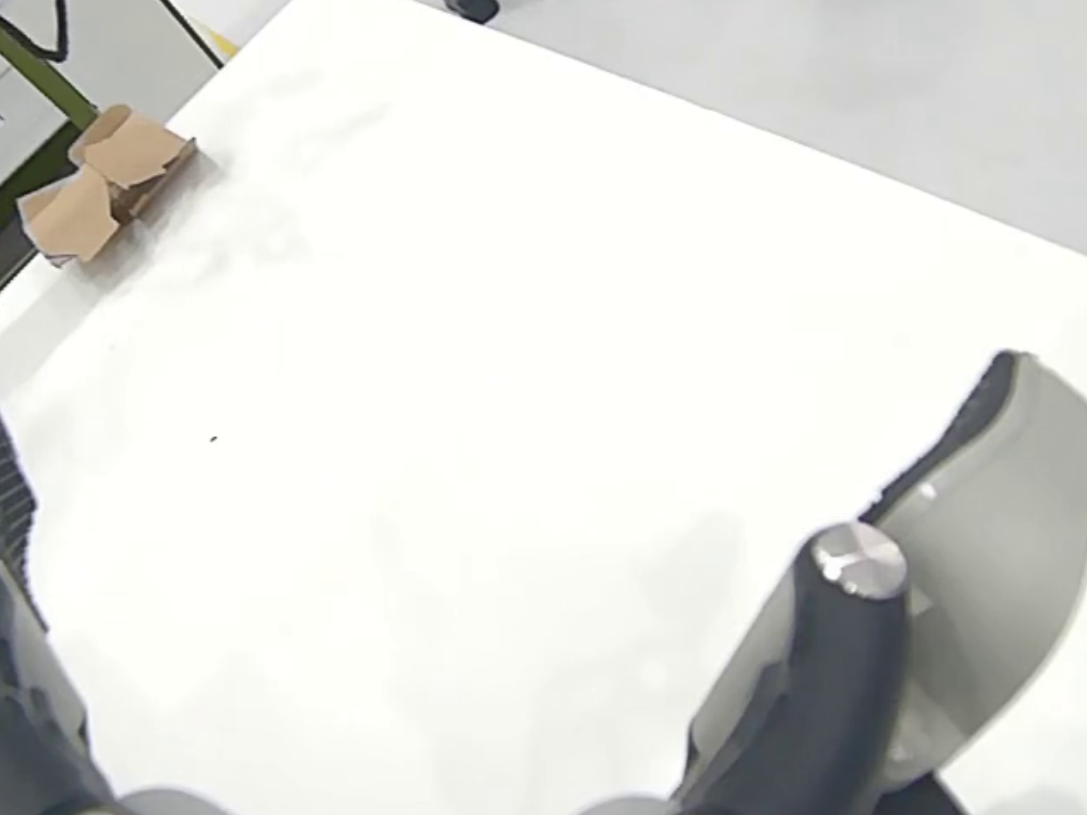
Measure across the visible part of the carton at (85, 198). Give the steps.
Actual size ≈ 13.6 cm
Edge pixels: (38, 249), (156, 124)
Size in the image = √((156 − 38)² + (249 − 124)²) = 172 px
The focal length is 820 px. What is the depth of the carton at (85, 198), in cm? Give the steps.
Distance = focal length × actual size / size in the image = 820 × 13.6 / 172 = 64.8 cm
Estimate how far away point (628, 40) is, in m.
1.515
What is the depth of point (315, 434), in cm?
43.0
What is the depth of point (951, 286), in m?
0.291
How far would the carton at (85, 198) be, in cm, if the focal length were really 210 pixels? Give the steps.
Distance = focal length × actual size / size in the image = 210 × 13.6 / 172 = 16.6 cm
